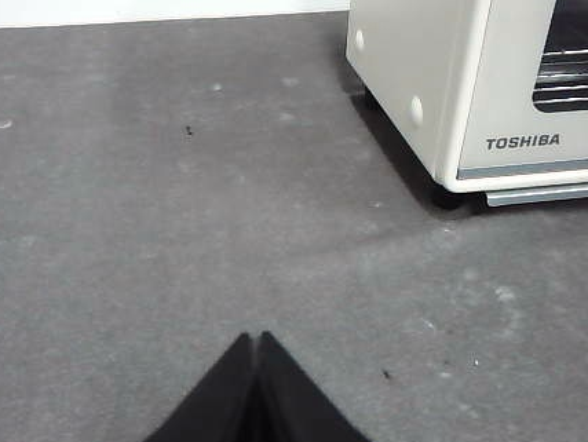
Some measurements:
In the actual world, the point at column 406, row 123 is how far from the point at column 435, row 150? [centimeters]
The distance is about 4.4 cm.
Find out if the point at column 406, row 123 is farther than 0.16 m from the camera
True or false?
true
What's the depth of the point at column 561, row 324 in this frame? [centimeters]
Looks like 30.8 cm.
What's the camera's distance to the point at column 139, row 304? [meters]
The depth is 0.309 m.
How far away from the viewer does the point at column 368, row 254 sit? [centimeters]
About 34.7 cm.
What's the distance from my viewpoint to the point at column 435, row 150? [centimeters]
I'd estimate 35.0 cm.
